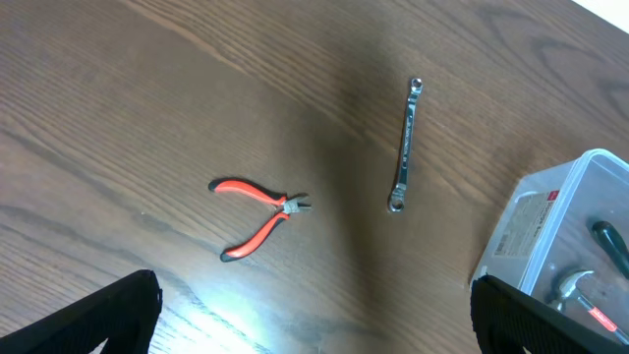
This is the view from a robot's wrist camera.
**What is the distance that the fingertips are from the silver wrench at pixel (396, 198) in inches?**
11.4 inches

**camera to the container at pixel (543, 246) distance pls
(Unit: inches)**
11.0 inches

**The distance from the gripper fingertips to the small hammer at pixel (568, 293) is what in inches?**
16.3 inches

